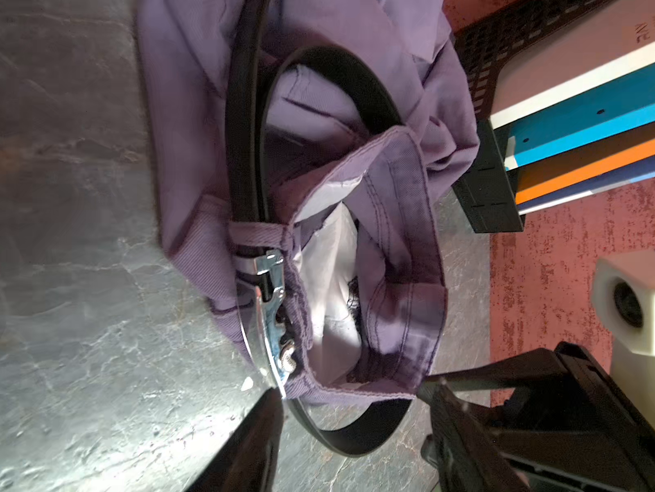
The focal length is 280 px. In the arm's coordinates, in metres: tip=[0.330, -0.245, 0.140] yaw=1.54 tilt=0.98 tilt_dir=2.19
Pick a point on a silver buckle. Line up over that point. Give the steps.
Silver buckle: pixel (263, 330)
Going straight down, the gripper lands at: (206, 335)
Gap right in the image ≈ 0.010 m
Gap up in the image ≈ 0.008 m
Image right, in the arm's axes = (cos(yaw), sin(yaw)) = (cos(1.54), sin(1.54)) = (0.031, 1.000)
Image up, in the arm's axes = (-sin(yaw), cos(yaw)) = (-1.000, 0.031)
Move = gap right × image right + gap up × image up = 0.010 × (0.031, 1.000) + 0.008 × (-1.000, 0.031) = (-0.008, 0.010) m
Goal = tip + move = (0.330, -0.245) + (-0.008, 0.010) = (0.322, -0.235) m
Length of the move = √((-0.008)² + 0.010²) = 0.013 m
Already lined up (within 0.02 m)? 0.013 < 0.02, so yes
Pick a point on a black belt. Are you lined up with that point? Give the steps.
Black belt: pixel (251, 79)
Going straight down, the gripper lands at: (206, 335)
Gap right in the image ≈ -0.002 m
Gap up in the image ≈ 0.134 m
Image right, in the arm's axes = (cos(yaw), sin(yaw)) = (cos(1.54), sin(1.54)) = (0.031, 1.000)
Image up, in the arm's axes = (-sin(yaw), cos(yaw)) = (-1.000, 0.031)
Move = gap right × image right + gap up × image up = -0.002 × (0.031, 1.000) + 0.134 × (-1.000, 0.031) = (-0.134, 0.002) m
Goal = tip + move = (0.330, -0.245) + (-0.134, 0.002) = (0.196, -0.243) m
Length of the move = √((-0.134)² + 0.002²) = 0.134 m
Lined up (within 0.02 m)? 0.134 ≥ 0.02, so no
